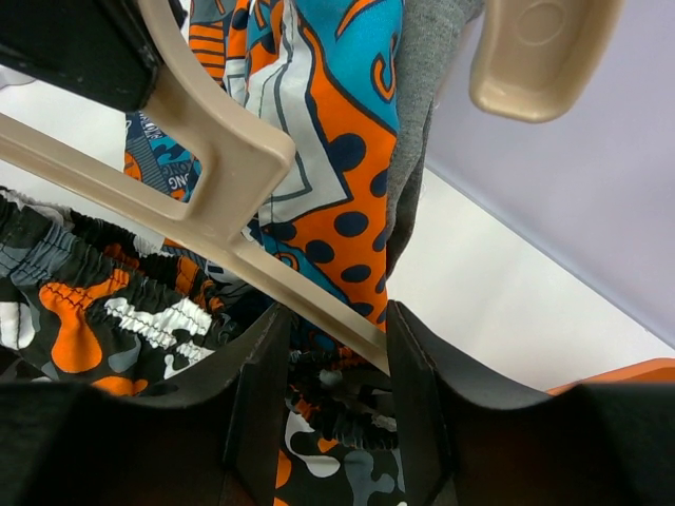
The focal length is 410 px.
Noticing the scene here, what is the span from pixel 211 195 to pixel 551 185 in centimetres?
58.7

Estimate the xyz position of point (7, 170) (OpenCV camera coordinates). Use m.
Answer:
(-0.380, -0.100, 0.465)

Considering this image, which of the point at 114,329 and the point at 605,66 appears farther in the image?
the point at 605,66

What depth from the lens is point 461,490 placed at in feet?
0.20

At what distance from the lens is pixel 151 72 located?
6.5cm

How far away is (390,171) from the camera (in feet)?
0.52

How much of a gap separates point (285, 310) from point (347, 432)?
60 millimetres

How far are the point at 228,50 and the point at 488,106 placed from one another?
23.0 centimetres

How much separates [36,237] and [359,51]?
0.432ft

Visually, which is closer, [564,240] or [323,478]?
[323,478]

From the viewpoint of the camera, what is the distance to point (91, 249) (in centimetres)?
15.5

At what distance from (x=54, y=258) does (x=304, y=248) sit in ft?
0.30

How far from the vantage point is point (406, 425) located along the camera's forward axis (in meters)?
0.10

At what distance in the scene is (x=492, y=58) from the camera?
0.204 ft

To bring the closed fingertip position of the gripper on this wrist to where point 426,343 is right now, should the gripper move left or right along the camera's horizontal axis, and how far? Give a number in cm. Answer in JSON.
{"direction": "right", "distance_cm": 2.3}

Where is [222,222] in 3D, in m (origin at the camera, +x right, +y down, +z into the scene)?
(-0.032, -0.009, 0.110)

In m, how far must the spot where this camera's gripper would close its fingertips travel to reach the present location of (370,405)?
0.04

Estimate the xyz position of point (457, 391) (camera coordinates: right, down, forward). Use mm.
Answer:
(19, 23, 69)

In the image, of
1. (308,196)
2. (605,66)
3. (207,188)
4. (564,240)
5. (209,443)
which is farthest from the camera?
(564,240)

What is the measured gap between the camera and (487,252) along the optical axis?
1.972 ft

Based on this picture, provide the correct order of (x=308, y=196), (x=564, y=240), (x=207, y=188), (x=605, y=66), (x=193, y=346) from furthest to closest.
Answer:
(x=564, y=240) > (x=605, y=66) > (x=193, y=346) > (x=308, y=196) > (x=207, y=188)

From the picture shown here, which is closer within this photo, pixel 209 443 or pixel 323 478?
pixel 209 443

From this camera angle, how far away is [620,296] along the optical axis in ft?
2.02

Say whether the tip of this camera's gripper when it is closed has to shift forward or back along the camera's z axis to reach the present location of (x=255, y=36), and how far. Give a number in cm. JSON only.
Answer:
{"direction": "forward", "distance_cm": 3.1}

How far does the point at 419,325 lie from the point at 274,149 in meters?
0.06

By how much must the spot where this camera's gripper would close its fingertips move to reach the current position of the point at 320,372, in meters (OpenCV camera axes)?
(-0.007, 0.027, 0.017)

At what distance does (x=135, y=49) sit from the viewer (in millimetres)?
61
